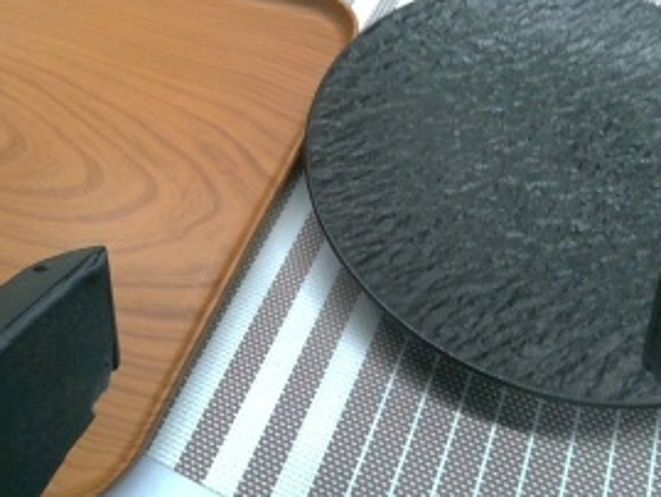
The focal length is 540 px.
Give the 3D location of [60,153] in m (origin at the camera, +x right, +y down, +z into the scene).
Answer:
(-0.126, -0.044, 0.246)

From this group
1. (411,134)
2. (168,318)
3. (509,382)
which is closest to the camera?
(509,382)

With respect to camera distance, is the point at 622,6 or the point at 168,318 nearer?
the point at 168,318

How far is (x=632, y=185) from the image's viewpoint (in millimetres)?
219

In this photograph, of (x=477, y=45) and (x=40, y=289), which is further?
(x=477, y=45)

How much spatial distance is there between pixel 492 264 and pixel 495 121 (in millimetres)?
73

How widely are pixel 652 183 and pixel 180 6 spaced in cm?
25.4

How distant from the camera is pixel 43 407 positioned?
2.77 inches

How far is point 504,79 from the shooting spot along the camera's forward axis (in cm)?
24.6

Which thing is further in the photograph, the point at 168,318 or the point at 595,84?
the point at 595,84

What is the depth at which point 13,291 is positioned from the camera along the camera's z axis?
0.241ft

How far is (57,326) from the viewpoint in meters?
0.073

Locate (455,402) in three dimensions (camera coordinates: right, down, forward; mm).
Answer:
(45, 55, 192)

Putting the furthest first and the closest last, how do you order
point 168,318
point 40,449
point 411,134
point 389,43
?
point 389,43 > point 411,134 > point 168,318 > point 40,449

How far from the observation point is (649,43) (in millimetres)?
247

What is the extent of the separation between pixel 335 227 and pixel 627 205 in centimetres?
11.9

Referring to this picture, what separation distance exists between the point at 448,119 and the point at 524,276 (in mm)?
80

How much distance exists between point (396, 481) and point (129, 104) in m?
0.206

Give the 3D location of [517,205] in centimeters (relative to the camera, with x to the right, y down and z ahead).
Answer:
(7.5, -1.7, 21.5)

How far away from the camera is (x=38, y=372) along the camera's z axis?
69 millimetres

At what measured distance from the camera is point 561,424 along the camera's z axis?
187 mm

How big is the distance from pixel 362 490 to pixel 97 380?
0.400 feet

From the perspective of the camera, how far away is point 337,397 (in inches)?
7.63
